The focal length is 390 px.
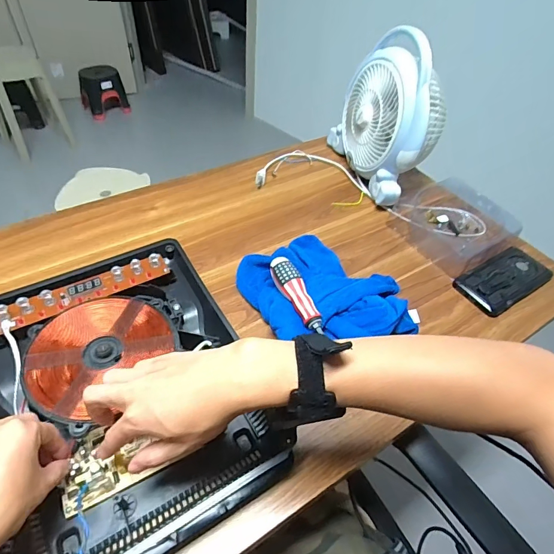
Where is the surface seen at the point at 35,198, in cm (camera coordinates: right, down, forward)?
(-134.7, -43.6, 217.2)

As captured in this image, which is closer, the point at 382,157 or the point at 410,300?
the point at 410,300

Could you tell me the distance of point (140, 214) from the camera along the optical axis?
699mm

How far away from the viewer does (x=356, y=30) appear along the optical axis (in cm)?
189.4

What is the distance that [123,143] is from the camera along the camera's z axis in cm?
247.8

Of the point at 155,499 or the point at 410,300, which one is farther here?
the point at 410,300

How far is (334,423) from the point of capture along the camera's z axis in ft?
1.47

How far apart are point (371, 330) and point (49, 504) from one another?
384 millimetres

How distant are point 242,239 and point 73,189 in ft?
2.50

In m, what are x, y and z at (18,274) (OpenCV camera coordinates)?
(-0.388, -0.004, 0.585)

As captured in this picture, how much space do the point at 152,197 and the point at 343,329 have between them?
449 millimetres

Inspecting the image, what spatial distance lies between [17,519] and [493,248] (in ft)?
2.35

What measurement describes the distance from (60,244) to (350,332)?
0.48 m

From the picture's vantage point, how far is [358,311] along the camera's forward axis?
0.50m

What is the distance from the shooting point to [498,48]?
1.18 meters

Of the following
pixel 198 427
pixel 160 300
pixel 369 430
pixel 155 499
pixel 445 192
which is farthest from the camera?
pixel 445 192

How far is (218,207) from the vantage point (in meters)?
0.73

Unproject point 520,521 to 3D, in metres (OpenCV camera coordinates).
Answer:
(0.297, 0.299, 0.474)

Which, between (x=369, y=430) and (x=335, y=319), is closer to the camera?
(x=369, y=430)

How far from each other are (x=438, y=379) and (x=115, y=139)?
264.2cm

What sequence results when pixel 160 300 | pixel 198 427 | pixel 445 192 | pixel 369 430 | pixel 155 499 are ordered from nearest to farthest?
pixel 198 427
pixel 155 499
pixel 369 430
pixel 160 300
pixel 445 192

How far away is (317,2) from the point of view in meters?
2.03

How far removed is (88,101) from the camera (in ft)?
7.88
